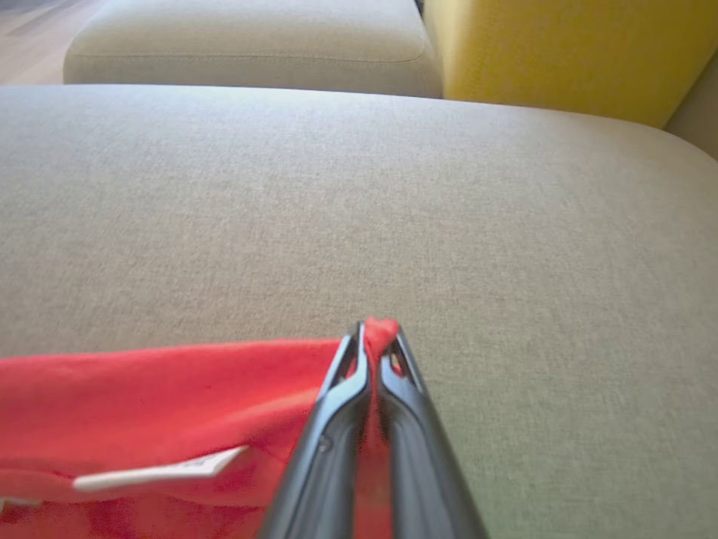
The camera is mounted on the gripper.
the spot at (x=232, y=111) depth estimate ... 338 mm.
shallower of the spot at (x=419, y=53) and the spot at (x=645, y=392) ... The spot at (x=645, y=392).
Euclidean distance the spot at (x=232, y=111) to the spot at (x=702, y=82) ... 536 mm.
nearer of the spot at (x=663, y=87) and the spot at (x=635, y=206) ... The spot at (x=635, y=206).
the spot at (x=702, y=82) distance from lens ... 419 mm.
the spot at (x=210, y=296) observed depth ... 203 mm.
